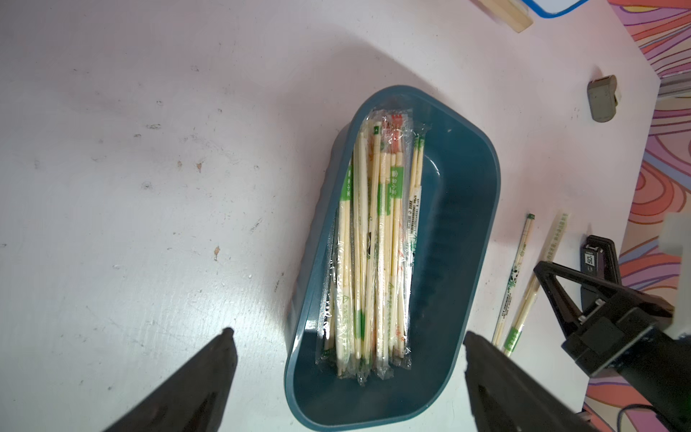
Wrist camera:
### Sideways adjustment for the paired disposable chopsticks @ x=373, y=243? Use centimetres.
Around 2.5cm right.

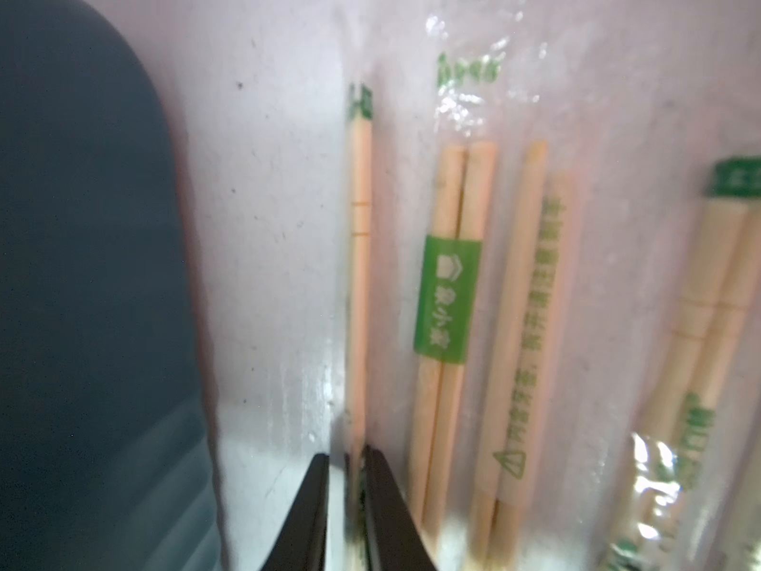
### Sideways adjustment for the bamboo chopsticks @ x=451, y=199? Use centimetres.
Around 2.1cm right.

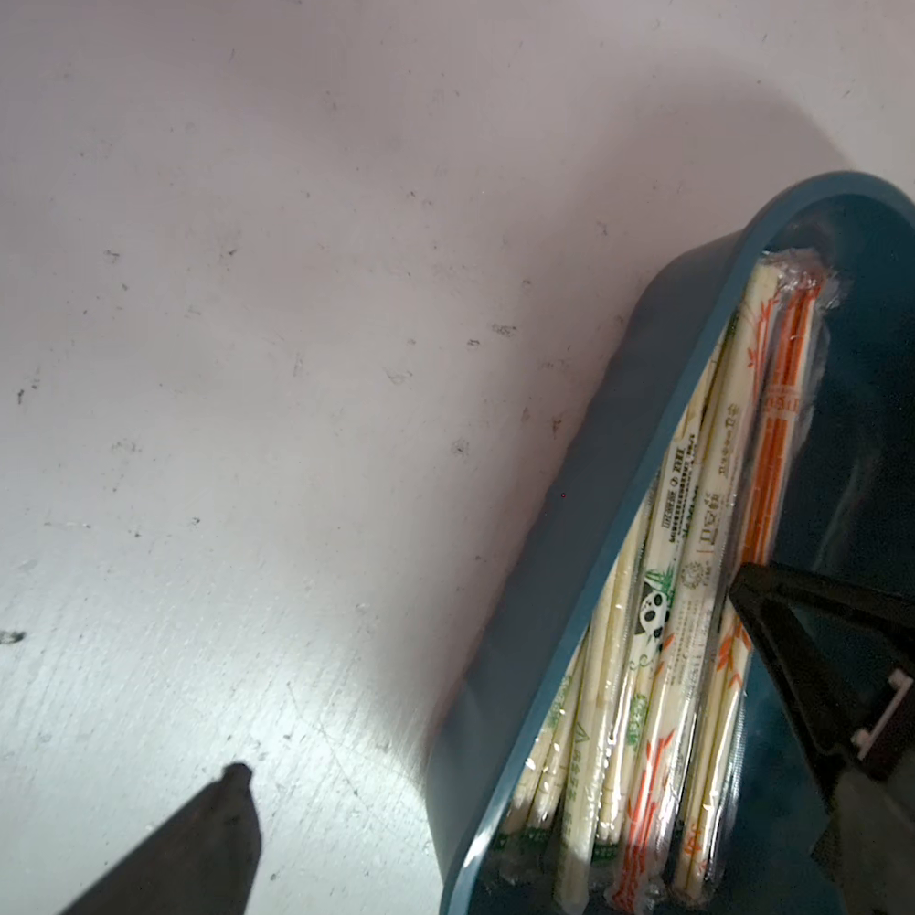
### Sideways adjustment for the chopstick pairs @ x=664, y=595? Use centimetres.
Around 4.7cm right.

